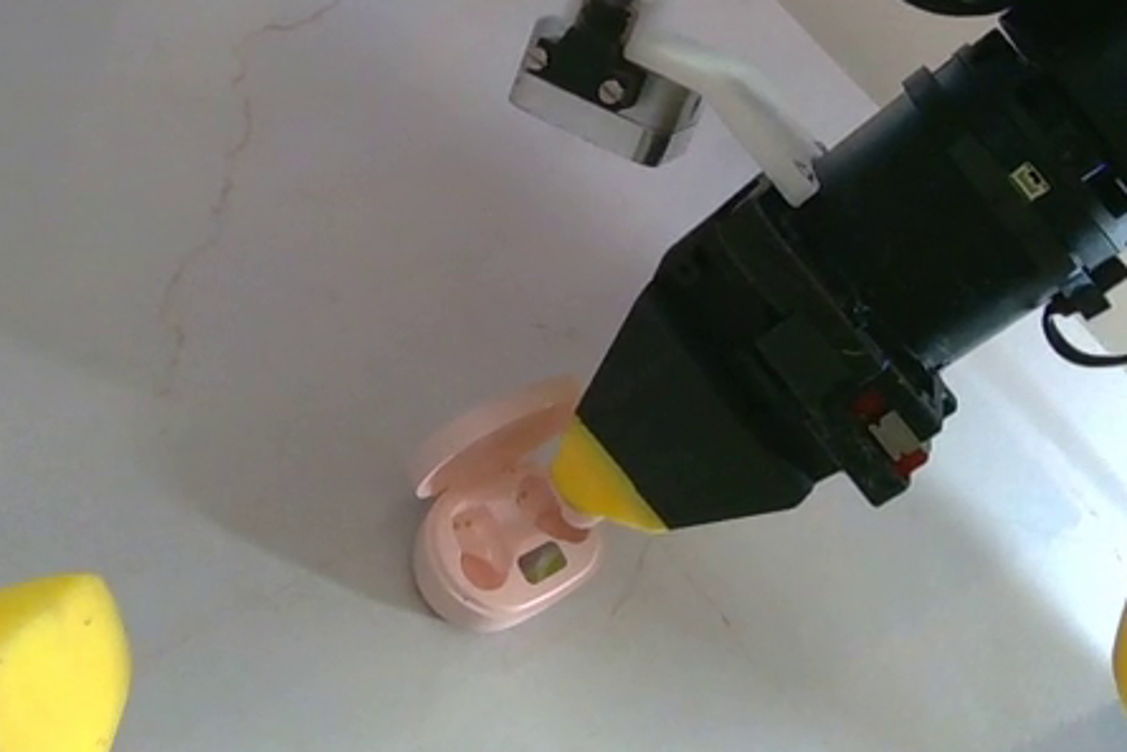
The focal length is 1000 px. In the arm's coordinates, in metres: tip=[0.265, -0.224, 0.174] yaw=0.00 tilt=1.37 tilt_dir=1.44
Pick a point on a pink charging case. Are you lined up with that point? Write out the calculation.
Pink charging case: at (502, 550)
Spot straight below the gripper: below the image
Offset right in the image ≈ 0.051 m
Offset up in the image ≈ 0.107 m
Image right, in the arm's axes = (cos(yaw), sin(yaw)) = (cos(0.00), sin(0.00)) = (1.000, 0.000)
Image up, in the arm's axes = (-sin(yaw), cos(yaw)) = (0.000, 1.000)
Move = offset right × image right + offset up × image up = 0.051 × (1.000, 0.000) + 0.107 × (0.000, 1.000) = (0.051, 0.107) m
New position = tip + move = (0.265, -0.224) + (0.051, 0.107) = (0.316, -0.117) m
Length of the move = √(0.051² + 0.107²) = 0.119 m
Lined up (within 0.02 m)? 0.119 ≥ 0.02, so no
